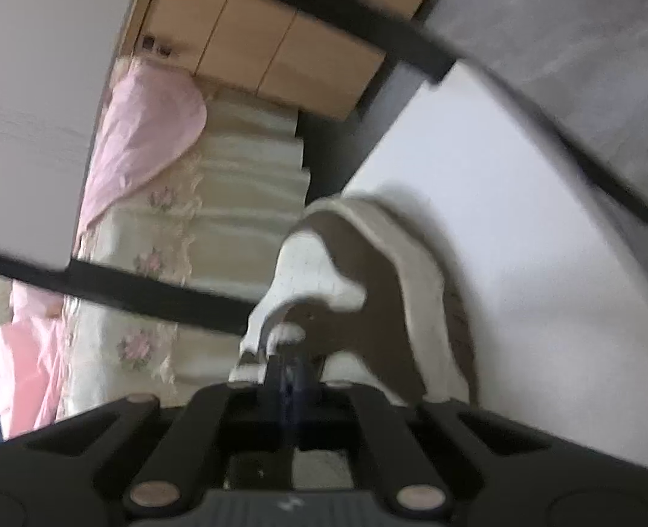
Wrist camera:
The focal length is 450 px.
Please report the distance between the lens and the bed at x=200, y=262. 712 mm
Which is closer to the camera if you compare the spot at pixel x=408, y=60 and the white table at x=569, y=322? the white table at x=569, y=322
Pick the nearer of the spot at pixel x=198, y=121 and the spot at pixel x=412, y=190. the spot at pixel x=412, y=190
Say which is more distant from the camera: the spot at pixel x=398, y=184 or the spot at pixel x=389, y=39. the spot at pixel x=398, y=184
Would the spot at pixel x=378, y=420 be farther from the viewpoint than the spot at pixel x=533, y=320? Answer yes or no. no
